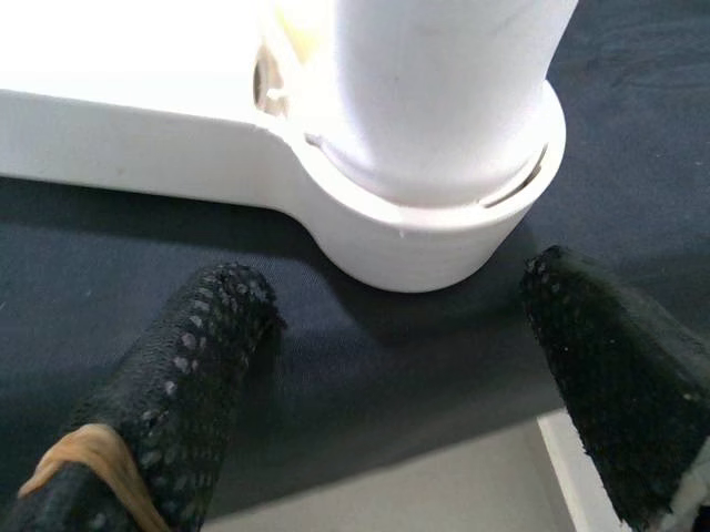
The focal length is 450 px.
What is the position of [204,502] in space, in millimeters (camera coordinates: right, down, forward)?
(-22, 36, 64)

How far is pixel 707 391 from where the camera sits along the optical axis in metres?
0.055

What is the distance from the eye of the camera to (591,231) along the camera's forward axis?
0.123m

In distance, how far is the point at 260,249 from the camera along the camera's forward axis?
0.112m

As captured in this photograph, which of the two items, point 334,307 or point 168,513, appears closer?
point 168,513

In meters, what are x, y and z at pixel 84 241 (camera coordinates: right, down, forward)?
(-0.066, -0.004, 0.107)

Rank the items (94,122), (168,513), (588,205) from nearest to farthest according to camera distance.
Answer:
(168,513)
(94,122)
(588,205)

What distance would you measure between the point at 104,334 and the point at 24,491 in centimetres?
5.0

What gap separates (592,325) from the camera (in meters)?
0.074

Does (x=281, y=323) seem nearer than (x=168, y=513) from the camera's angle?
No

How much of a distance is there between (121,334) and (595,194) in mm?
129

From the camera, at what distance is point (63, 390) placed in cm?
9.3

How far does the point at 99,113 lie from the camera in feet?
0.286

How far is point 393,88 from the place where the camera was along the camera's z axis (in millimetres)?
73

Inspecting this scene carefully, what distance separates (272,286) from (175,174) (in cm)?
3.4

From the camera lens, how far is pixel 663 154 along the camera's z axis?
137mm

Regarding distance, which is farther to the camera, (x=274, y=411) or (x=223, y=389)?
(x=274, y=411)

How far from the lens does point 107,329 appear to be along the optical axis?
97 millimetres

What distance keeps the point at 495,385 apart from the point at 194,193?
9.1 cm

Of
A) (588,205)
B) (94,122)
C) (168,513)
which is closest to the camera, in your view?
(168,513)

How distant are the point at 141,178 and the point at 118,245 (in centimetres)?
1.7

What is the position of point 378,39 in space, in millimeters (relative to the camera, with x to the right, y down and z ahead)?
(3, -31, 64)
